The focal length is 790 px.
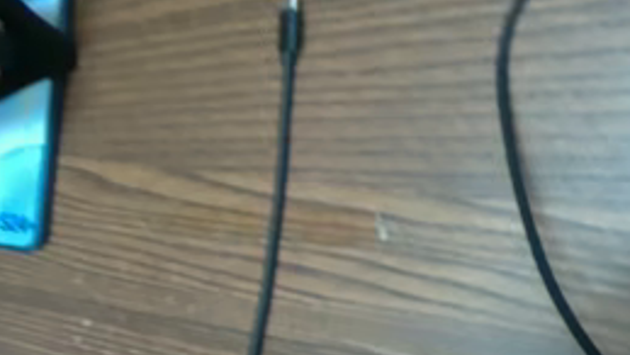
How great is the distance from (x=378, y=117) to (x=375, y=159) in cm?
1.9

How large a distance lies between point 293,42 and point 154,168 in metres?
0.10

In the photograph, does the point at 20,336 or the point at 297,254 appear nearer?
the point at 297,254

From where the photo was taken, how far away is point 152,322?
1.317 ft

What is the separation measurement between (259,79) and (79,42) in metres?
0.12

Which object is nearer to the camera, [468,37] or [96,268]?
[468,37]

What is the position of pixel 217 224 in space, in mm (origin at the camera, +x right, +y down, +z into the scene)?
(-46, 23, 388)

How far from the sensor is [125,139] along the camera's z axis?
0.41 metres

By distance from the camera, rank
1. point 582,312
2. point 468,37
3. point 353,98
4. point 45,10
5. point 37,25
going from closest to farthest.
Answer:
point 582,312
point 468,37
point 353,98
point 37,25
point 45,10

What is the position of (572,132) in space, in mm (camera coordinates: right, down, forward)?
(106, -19, 317)

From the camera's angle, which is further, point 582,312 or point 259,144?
point 259,144

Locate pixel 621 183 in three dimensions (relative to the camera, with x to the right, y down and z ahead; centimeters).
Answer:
(12.3, 0.2, 30.7)

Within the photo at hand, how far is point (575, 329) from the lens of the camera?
31.0 cm

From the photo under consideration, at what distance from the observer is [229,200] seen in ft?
1.26

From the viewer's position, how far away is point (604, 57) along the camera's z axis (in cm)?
31.3

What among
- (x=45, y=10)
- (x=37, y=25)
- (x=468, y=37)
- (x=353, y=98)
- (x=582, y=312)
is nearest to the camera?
(x=582, y=312)

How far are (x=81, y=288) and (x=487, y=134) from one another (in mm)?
227

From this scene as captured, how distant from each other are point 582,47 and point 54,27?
0.896 ft

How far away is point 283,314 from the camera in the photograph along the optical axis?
370 mm

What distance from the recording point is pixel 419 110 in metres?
0.35

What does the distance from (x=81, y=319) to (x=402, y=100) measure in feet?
0.67

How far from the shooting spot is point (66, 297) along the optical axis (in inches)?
16.75

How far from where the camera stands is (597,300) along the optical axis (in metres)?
0.31
